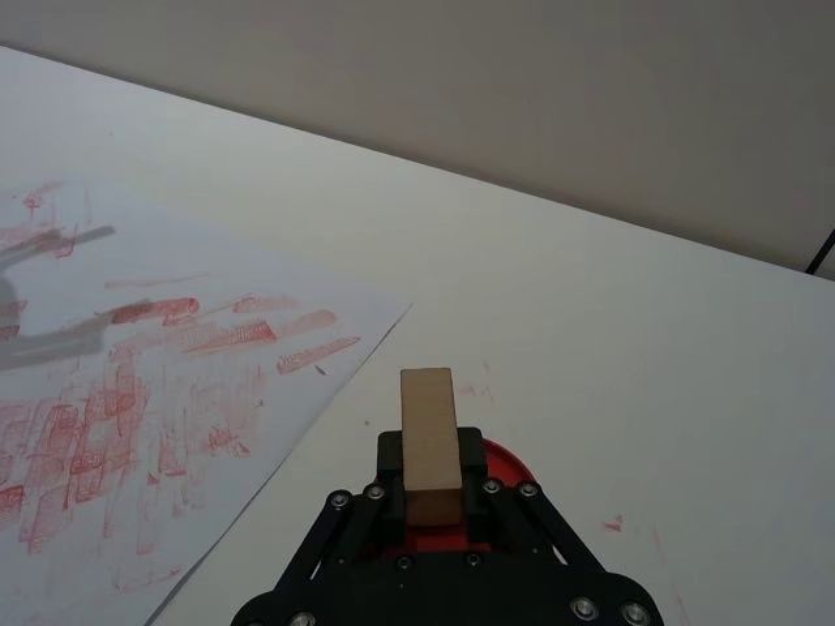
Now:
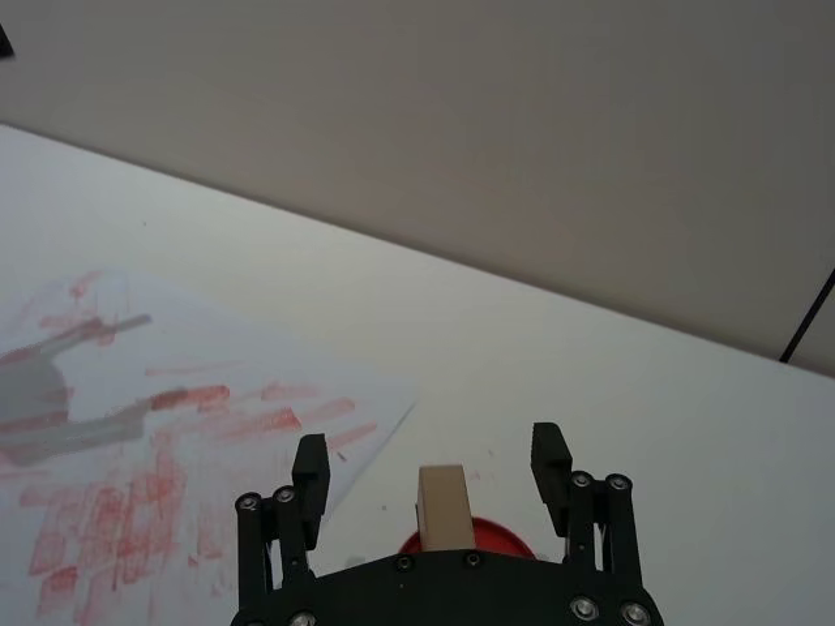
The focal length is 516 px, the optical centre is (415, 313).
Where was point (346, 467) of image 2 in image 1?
[325, 381]
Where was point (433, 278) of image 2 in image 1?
[426, 187]
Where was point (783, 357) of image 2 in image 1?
[809, 269]
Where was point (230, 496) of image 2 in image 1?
[196, 411]
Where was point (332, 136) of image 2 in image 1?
[311, 26]
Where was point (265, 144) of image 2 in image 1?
[238, 40]
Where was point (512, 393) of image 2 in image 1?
[510, 305]
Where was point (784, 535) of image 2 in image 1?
[805, 450]
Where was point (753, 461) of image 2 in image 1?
[773, 374]
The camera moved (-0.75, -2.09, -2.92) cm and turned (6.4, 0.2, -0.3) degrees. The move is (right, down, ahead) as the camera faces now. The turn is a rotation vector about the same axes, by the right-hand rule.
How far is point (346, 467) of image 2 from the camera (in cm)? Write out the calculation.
Same point in image 1: (325, 381)
Lens distortion: small
Corrected for the turn = (325, 381) rotated by (-6.4, -0.2, 0.3) degrees = (321, 440)
Parallax in y = 440 - 467 = -27 px
Pixels from centre = 440 - 313 = 127 px
Depth = (focal length × move down - pixels from centre × move ahead) / parallax = (516 × (-2.09) - 127 × (-2.92)) / (-27) = (-1078.44 - (-370.84)) / (-27) = -707.6 / (-27) = 26.2 cm
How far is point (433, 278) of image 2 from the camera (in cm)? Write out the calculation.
Same point in image 1: (426, 187)
Lens distortion: small
Corrected for the turn = (426, 187) rotated by (-6.4, -0.2, 0.3) degrees = (424, 247)
Parallax in y = 247 - 278 = -31 px
Pixels from centre = 247 - 313 = -66 px
Depth = (focal length × move down - pixels from centre × move ahead) / parallax = (516 × (-2.09) - (-66) × (-2.92)) / (-31) = (-1078.44 - 192.72) / (-31) = -1271.16 / (-31) = 41.0 cm
